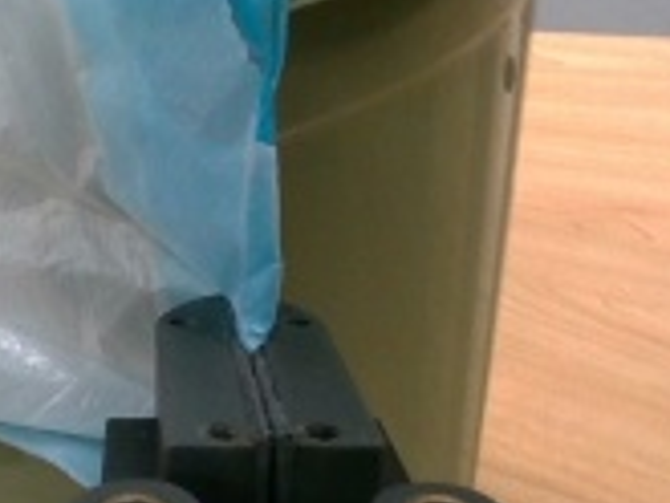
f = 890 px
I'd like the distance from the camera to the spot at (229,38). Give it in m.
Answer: approximately 0.093 m
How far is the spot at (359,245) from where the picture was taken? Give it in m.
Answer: approximately 0.159 m
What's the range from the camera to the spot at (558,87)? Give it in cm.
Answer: approximately 53.7 cm
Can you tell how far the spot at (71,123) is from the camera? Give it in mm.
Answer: approximately 101 mm
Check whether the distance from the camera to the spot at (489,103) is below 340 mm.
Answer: yep
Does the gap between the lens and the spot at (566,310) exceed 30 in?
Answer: nope
